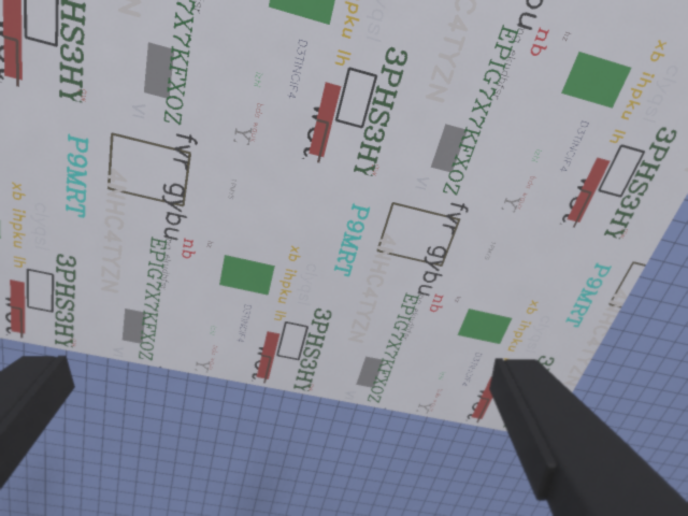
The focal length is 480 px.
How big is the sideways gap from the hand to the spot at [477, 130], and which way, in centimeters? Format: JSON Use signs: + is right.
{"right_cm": 6}

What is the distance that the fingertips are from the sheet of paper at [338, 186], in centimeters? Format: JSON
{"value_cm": 9}

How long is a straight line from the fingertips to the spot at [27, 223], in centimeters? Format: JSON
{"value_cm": 14}

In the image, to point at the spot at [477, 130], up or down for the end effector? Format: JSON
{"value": "up"}

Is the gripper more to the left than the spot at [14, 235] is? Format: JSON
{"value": false}

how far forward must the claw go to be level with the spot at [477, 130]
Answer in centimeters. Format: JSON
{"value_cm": 9}

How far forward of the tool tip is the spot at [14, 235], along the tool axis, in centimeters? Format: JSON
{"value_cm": 9}

